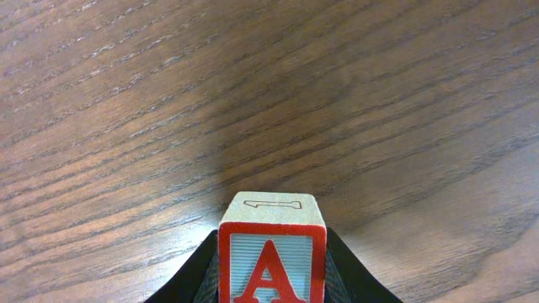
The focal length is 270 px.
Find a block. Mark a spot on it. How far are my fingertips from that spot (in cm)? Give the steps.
Where the fingertips would meet: pixel (266, 250), depth ≈ 9.5 cm
Block: pixel (272, 226), depth ≈ 7.4 cm
Ahead = object depth - fingertip depth = 7.4 - 9.5 = -2.1 cm
Right of the fingertips ≈ 0.2 cm
Down from the fingertips ≈ -1.4 cm
Straight-line distance = √(ahead² + right² + down²) = √((-2.1)² + 0.2² + (-1.4)²) = 2.5 cm
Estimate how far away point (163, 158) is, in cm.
10.5
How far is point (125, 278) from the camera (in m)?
0.112
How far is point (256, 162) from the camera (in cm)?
10.2
